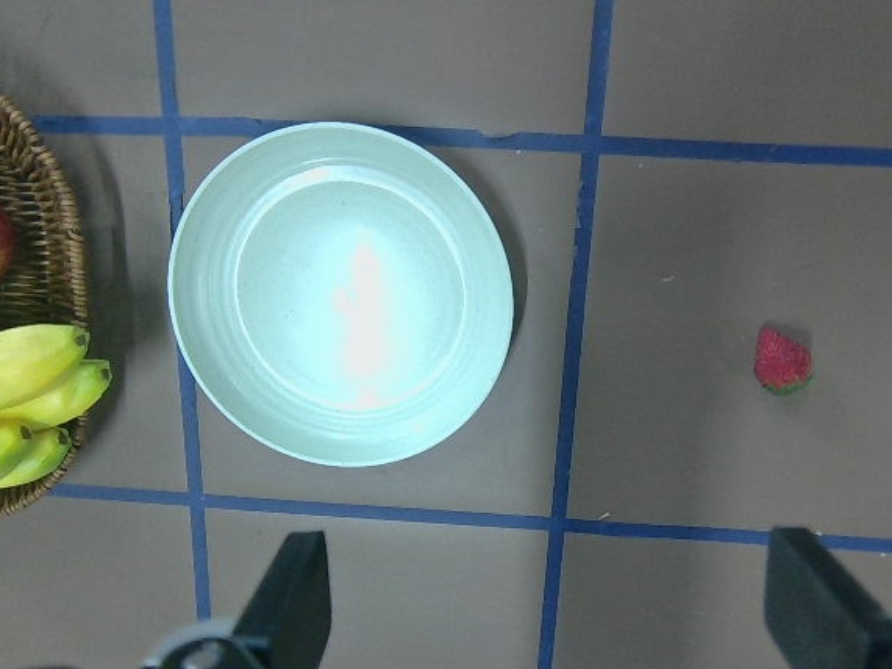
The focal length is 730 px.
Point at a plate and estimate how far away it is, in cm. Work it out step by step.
Pixel: (341, 285)
Edges: (169, 294), (511, 294)
Span in the image = 511 − 169 = 342 px
True span ≈ 19.4 cm
Depth = focal length × true span / span in the image = 730 × 19.4 / 342 = 41.4 cm
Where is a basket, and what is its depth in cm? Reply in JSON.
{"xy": [46, 288], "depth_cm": 43.5}
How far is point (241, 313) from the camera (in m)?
0.434
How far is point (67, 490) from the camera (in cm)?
48.4
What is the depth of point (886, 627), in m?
0.107
